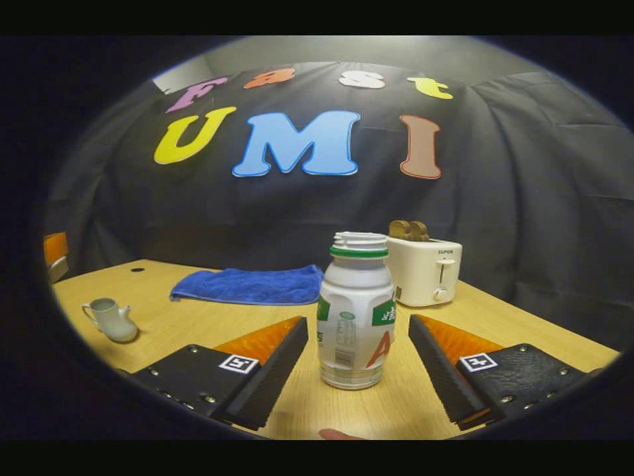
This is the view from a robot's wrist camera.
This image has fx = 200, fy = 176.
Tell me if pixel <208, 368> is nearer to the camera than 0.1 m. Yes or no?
yes
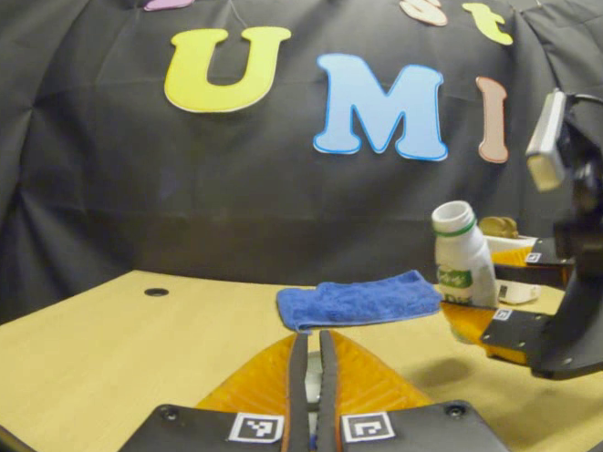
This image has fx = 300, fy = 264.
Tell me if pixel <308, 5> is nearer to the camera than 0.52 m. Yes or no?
no
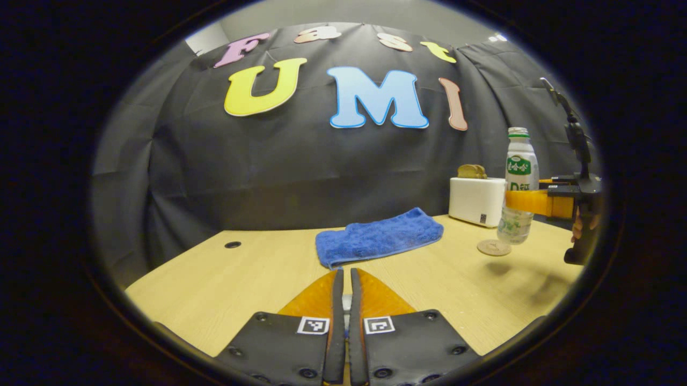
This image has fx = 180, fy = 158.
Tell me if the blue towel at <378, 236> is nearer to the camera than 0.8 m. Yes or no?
yes
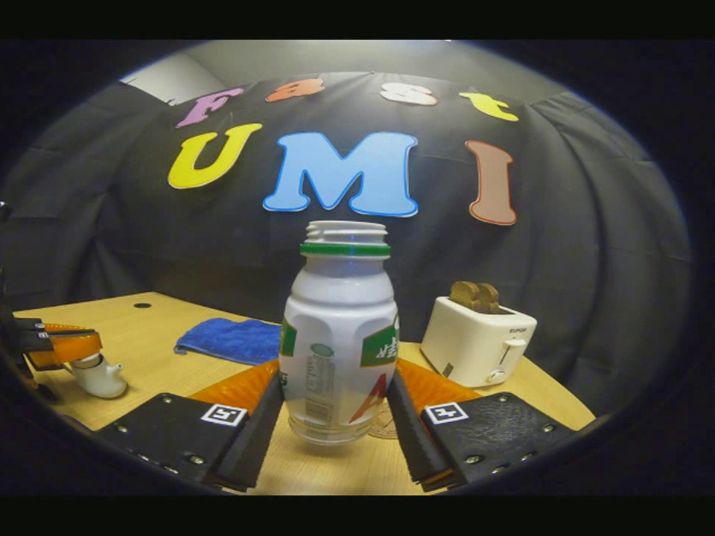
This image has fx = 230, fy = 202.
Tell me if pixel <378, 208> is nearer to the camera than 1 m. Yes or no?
yes
